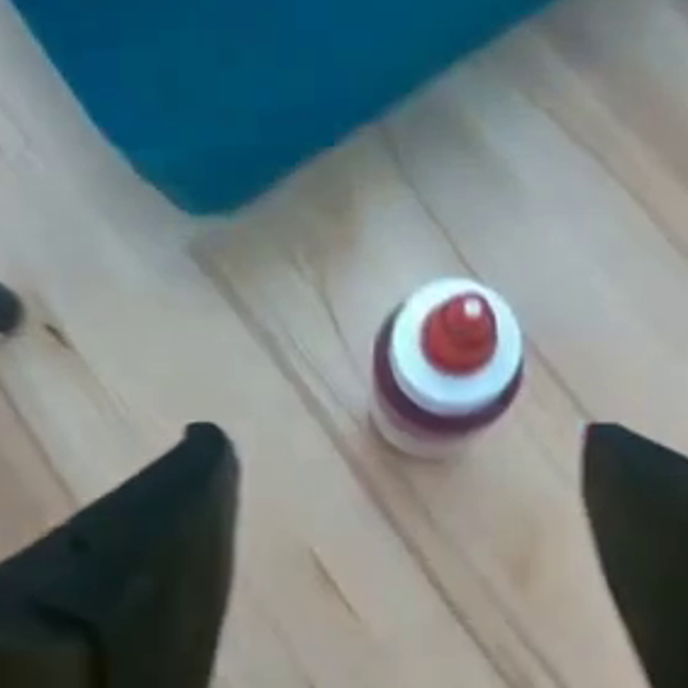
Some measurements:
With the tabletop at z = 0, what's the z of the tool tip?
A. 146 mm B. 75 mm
A. 146 mm
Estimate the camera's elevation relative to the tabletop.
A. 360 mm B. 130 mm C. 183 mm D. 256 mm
D. 256 mm
